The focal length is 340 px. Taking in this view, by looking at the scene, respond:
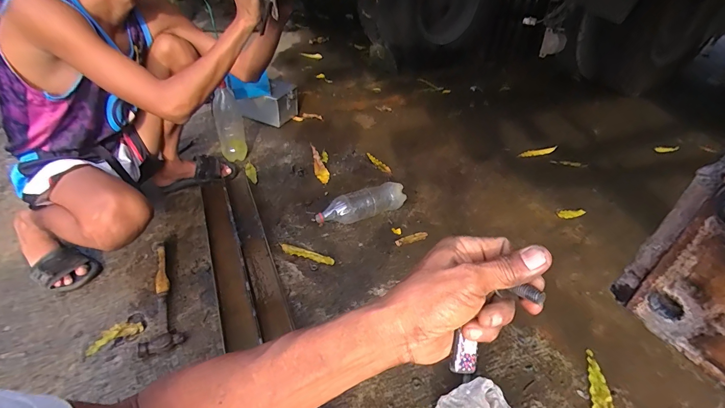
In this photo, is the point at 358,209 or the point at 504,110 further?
the point at 504,110

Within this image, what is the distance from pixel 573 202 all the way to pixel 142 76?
1.296 m

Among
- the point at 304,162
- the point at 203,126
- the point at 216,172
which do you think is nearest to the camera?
the point at 216,172

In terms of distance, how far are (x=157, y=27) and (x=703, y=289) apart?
105.3cm

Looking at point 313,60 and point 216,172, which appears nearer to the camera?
point 216,172

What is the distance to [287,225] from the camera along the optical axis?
1.063 meters

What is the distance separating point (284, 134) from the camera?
1454 millimetres

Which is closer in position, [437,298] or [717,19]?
[437,298]

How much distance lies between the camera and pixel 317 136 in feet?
4.756

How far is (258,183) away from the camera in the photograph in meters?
1.185

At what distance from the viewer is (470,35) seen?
1.939 meters

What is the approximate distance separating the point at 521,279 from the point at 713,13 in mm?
2135

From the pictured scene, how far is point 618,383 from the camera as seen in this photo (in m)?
0.745

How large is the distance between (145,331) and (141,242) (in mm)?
292

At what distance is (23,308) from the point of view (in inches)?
33.22

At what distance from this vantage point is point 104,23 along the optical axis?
0.728m

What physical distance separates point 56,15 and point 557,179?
1.462 metres

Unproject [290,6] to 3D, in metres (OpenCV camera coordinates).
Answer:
(-0.158, -0.435, 0.760)

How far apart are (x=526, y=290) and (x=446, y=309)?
0.066 metres

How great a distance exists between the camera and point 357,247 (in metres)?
1.010

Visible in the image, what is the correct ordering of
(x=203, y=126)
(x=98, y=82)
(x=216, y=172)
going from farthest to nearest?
(x=203, y=126), (x=216, y=172), (x=98, y=82)

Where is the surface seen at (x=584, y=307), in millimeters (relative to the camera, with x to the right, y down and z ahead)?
(575, 267, 893)

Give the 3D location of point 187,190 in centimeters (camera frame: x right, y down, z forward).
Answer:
(-57.4, -4.4, 112.7)
